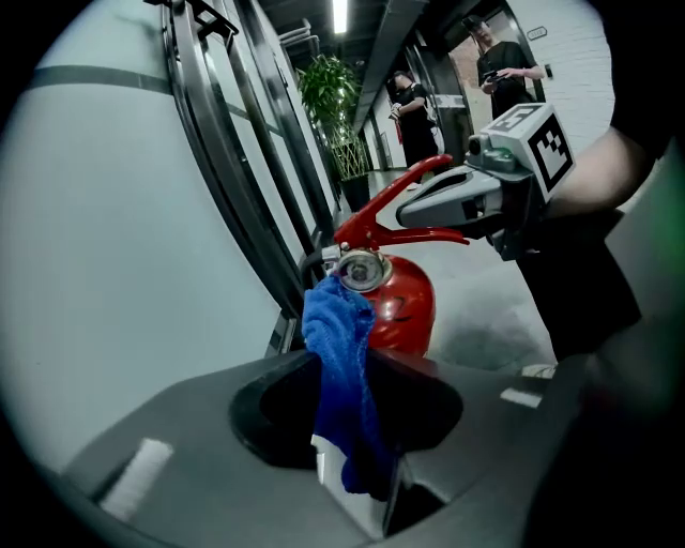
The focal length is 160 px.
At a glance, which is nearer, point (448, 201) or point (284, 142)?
point (448, 201)

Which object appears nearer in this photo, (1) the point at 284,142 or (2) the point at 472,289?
(2) the point at 472,289

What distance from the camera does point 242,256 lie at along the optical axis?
339mm

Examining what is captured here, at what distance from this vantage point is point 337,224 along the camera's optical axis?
1759 millimetres

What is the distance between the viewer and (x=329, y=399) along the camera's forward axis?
3.21 inches

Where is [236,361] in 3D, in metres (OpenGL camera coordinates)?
(-0.195, -0.166, -0.245)

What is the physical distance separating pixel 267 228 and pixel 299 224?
0.241 m

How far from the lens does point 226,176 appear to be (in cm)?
22.3

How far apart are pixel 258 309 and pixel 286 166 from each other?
802 mm

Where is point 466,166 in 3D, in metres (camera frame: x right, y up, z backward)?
(0.146, 0.124, -0.142)

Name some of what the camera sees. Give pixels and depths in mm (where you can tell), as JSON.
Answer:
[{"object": "blue cloth", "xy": [346, 368], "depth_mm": 84}, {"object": "potted plant", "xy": [340, 117]}, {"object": "extinguisher", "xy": [409, 309], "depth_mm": 114}]

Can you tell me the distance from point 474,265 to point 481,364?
0.473m

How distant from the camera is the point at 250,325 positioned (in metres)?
0.313

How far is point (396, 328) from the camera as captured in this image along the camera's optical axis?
11.3 centimetres

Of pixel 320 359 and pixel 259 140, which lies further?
pixel 259 140

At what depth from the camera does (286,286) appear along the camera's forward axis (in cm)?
36.7

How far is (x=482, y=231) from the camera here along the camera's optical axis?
14.5 centimetres

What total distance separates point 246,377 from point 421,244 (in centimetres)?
102.9
